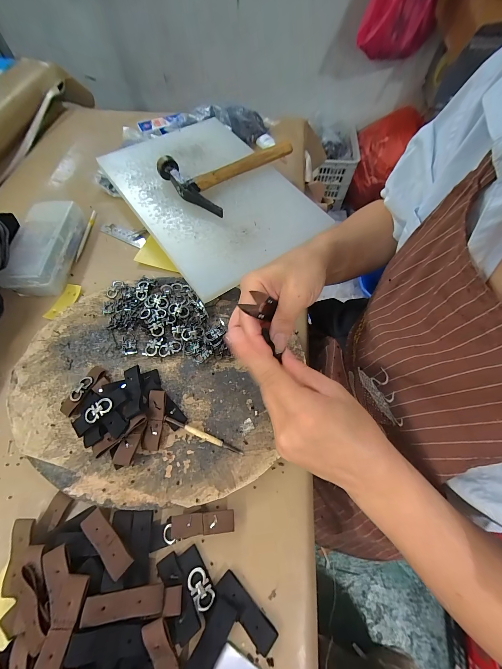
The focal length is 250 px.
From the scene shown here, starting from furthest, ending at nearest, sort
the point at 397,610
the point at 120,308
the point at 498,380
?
the point at 397,610 → the point at 120,308 → the point at 498,380

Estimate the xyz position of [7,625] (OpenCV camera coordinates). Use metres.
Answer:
(-0.216, 0.258, 0.227)

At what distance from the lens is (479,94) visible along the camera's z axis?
0.212m

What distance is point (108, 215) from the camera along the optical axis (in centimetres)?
49.4

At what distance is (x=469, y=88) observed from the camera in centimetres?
23.2

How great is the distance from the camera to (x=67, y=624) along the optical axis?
8.14 inches

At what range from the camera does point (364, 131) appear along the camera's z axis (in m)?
1.335

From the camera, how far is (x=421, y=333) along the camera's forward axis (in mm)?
220

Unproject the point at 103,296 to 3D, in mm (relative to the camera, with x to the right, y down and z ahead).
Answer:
(-217, -56, 376)

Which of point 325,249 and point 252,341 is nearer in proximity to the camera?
point 252,341

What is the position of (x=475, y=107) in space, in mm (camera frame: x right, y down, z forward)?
(188, -190, 213)

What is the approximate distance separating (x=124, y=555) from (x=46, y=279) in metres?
0.360

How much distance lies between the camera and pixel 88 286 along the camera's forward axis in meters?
0.407

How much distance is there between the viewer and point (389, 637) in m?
0.735

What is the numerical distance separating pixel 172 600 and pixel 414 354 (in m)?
0.303

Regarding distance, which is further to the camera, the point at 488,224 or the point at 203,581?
the point at 203,581

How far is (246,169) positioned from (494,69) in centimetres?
33.1

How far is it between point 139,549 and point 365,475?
22.7 centimetres

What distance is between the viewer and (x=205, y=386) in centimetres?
31.3

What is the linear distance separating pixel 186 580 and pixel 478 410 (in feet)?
0.947

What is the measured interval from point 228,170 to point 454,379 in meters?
0.446

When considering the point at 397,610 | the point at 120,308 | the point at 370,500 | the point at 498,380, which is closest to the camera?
the point at 498,380

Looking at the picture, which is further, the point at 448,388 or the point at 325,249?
the point at 325,249
